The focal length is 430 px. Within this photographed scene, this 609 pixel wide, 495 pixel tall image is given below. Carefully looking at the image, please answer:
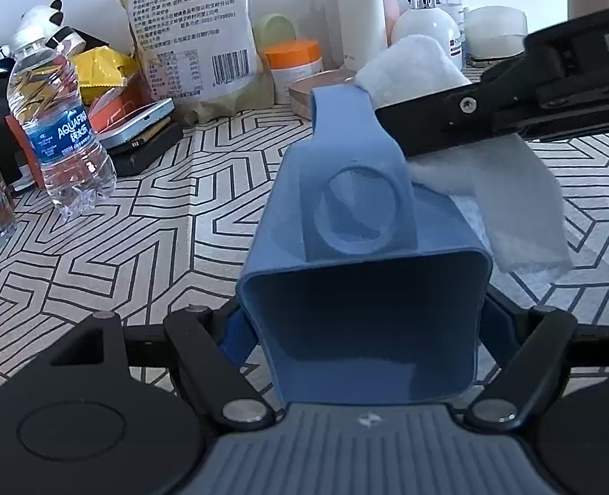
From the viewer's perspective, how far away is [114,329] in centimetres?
8.8

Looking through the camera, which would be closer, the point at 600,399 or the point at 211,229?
the point at 600,399

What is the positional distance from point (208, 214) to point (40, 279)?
135 mm

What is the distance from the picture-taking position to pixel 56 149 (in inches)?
11.35

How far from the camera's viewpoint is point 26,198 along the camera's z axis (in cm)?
38.3

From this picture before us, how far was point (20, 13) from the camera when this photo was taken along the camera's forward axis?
42.6cm

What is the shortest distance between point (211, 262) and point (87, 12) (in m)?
0.442

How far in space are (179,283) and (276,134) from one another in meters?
0.200

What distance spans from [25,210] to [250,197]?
9.99 inches

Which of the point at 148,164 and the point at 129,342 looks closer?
the point at 129,342

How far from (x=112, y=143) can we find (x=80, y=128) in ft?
0.184

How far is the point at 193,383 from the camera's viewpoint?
0.075m

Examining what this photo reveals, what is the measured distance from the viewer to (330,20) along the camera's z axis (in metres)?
0.467

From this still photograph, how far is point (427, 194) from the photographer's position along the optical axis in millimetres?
131

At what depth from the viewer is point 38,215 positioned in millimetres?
341

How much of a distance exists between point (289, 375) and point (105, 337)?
5.4 cm

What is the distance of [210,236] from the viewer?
0.261 meters

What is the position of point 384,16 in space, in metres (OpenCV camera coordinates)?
(0.080, -0.243, 0.394)

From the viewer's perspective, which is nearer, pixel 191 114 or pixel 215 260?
pixel 215 260

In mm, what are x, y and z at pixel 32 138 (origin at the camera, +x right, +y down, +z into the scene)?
(-222, -76, 280)

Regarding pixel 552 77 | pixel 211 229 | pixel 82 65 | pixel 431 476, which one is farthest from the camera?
pixel 82 65

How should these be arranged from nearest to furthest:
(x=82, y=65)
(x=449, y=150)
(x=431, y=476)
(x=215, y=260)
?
1. (x=431, y=476)
2. (x=449, y=150)
3. (x=215, y=260)
4. (x=82, y=65)

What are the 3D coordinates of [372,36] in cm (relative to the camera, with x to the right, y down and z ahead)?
(6.4, -20.9, 38.0)
